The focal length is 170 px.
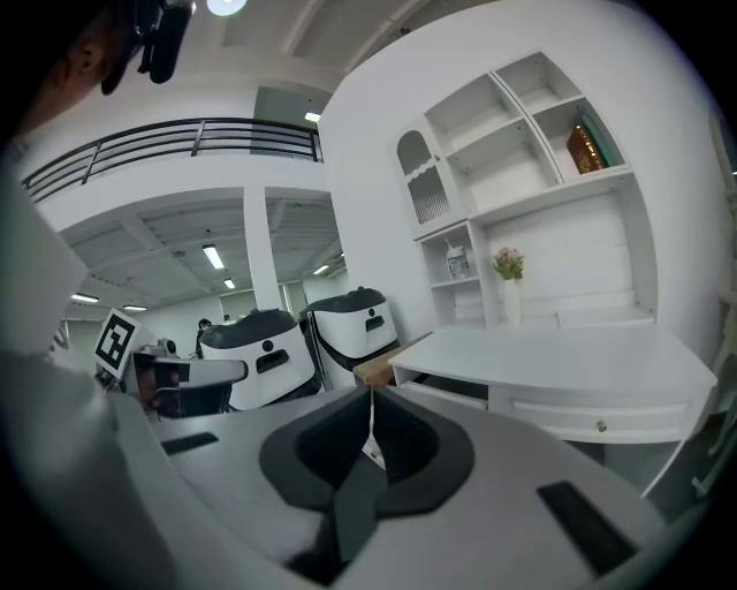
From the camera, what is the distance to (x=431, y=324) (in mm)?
1196

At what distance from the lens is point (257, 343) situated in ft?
2.308

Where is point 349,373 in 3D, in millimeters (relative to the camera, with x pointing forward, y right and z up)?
(1024, -138, -459)

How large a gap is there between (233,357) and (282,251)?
405.4 cm

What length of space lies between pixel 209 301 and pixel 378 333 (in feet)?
18.640

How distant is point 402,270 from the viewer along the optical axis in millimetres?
1303

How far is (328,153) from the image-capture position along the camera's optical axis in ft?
5.904

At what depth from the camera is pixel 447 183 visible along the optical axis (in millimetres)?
669

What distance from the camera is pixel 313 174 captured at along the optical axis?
5.970 feet

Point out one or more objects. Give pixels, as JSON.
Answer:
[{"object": "desk", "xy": [553, 357]}]

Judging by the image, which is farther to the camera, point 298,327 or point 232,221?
point 232,221

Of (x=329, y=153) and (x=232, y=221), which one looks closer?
(x=329, y=153)

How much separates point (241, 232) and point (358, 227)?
224.8 centimetres

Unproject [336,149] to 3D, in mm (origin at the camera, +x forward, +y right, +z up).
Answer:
(1644, -409, 1760)

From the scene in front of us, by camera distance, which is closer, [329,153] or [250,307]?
[329,153]

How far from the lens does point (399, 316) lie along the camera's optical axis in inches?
56.63

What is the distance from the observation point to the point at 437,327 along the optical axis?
2.968ft

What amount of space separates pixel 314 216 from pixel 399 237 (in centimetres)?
225.8
